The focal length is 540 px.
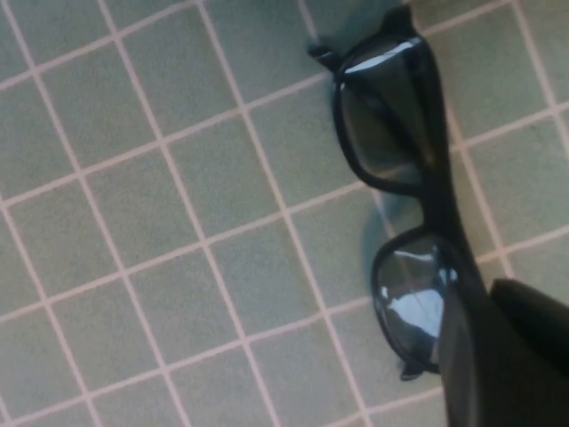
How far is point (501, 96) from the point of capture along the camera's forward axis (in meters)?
0.235

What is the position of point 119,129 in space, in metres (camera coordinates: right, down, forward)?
(-0.075, -0.044, 0.249)

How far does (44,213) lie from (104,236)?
0.099 feet

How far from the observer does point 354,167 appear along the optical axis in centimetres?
24.2

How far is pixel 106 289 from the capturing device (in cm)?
25.8

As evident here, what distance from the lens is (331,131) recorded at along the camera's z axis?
0.792 feet

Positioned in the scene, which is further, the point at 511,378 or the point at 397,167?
the point at 397,167

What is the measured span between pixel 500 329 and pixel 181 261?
0.184 metres

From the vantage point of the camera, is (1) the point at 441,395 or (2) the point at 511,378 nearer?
(2) the point at 511,378

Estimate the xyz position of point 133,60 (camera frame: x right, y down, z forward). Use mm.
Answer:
(-67, -74, 245)

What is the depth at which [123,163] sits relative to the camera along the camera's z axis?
250mm

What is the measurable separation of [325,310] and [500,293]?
5.72 inches

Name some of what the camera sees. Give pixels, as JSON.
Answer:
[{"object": "glasses", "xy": [399, 179]}]

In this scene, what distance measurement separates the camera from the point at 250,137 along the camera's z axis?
0.244 m

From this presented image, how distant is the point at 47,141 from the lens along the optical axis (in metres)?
0.252

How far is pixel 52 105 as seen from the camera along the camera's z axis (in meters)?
0.250

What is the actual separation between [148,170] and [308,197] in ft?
0.246
